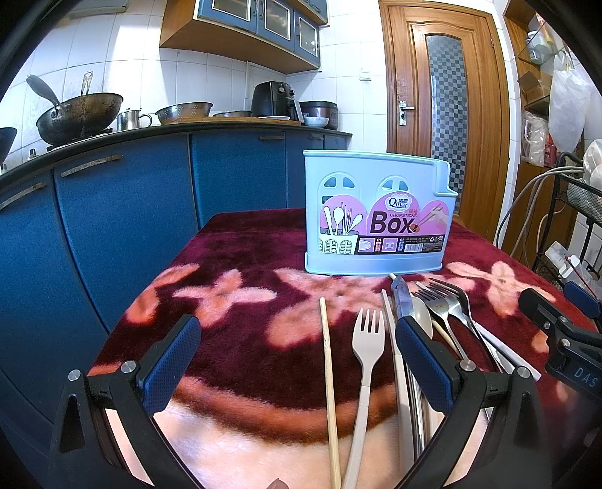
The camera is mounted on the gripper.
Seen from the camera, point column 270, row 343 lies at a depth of 17 cm.
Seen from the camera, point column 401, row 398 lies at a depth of 11 cm.
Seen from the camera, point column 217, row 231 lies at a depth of 41 cm.
